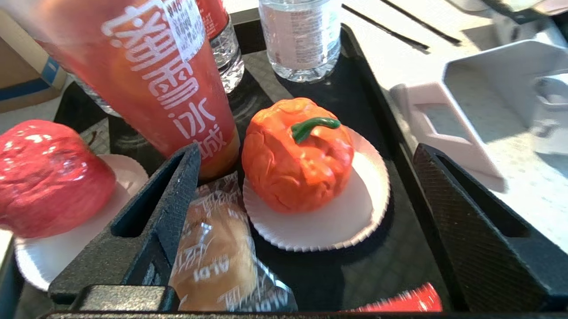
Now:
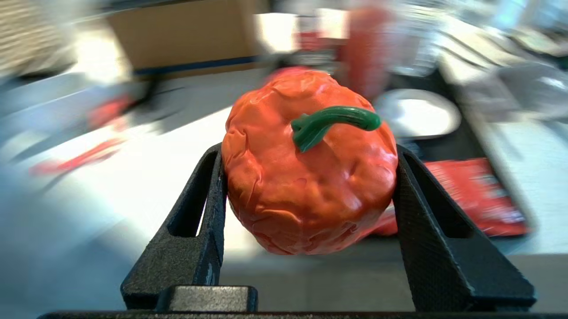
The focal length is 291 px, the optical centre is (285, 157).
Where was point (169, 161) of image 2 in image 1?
out of view
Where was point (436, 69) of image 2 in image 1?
[349, 57]
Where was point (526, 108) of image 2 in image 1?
[510, 124]
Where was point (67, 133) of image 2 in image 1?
out of view
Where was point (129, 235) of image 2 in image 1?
out of view
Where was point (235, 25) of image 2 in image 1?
out of view
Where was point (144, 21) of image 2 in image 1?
out of view
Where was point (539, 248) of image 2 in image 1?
out of view
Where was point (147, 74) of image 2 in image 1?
out of view
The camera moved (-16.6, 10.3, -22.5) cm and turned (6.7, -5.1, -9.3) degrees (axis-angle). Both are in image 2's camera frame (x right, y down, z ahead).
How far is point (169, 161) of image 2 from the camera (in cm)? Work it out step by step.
In image 1: out of view, so can't triangulate
Depth ≈ 46.7 cm
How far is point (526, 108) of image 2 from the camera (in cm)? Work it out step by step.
In image 1: (510, 124)
Lens distortion: small
With the camera's turn undone = (510, 124) rotated by (-6.7, 5.1, 9.3) degrees = (555, 199)
Shift in y = 199 - 108 = 91 px
Pixels from centre = 199 - 157 = 42 px
Depth = (focal length * move down - pixels from centre * move ahead) / shift = (291 * 10.3 - 42 * (-22.5)) / 91 = (2997.3 - (-945)) / 91 = 3942.3 / 91 = 43.3 cm
